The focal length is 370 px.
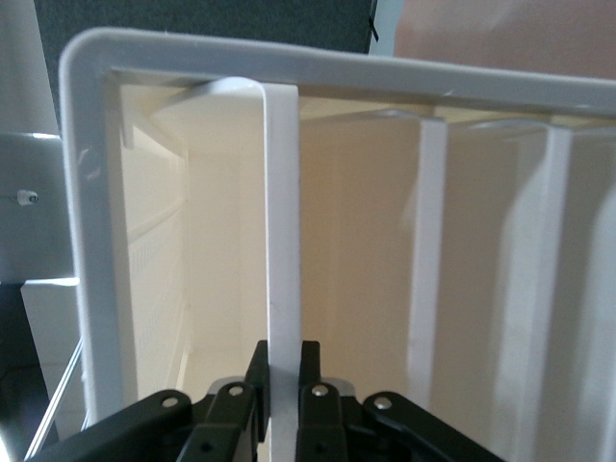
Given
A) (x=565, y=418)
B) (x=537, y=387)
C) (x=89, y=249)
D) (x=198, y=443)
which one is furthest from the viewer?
(x=565, y=418)

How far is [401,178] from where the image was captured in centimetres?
17.0

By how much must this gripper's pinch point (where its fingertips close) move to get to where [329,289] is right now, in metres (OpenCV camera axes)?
(0.021, -0.032, 0.045)

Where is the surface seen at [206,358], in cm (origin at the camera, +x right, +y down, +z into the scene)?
(-11.7, 13.8, 41.6)

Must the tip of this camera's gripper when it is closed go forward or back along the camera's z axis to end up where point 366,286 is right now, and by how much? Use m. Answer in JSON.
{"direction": "forward", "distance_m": 0.029}

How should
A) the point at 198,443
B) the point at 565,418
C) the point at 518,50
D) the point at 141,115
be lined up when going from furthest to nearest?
the point at 518,50 → the point at 565,418 → the point at 141,115 → the point at 198,443

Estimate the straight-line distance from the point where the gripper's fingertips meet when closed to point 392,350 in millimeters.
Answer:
55

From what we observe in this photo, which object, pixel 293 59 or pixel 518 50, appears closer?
pixel 293 59

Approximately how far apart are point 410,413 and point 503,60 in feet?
1.106

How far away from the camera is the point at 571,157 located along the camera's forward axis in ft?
0.590

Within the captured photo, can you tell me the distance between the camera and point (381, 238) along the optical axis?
18.3 centimetres

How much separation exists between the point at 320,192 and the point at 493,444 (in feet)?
0.586

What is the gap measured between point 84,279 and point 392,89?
13.1 centimetres

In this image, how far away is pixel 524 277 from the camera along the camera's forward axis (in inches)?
7.72

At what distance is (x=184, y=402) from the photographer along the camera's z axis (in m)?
0.110

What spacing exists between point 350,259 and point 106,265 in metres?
0.116

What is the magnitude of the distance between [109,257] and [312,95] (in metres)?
0.095

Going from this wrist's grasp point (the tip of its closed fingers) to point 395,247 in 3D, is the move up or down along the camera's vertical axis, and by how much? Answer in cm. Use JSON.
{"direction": "up", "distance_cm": 5.6}

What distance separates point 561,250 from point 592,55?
159 millimetres

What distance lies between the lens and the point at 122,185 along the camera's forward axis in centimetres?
14.0

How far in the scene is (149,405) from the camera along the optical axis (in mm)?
108

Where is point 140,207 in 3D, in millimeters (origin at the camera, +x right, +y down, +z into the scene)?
(-79, -13, 171)

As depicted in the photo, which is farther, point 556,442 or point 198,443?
point 556,442

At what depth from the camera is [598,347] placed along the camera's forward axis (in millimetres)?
224

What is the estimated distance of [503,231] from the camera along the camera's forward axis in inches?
8.12

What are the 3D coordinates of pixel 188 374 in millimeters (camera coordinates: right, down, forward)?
(-123, 140, 371)

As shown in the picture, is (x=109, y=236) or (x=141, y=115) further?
(x=141, y=115)
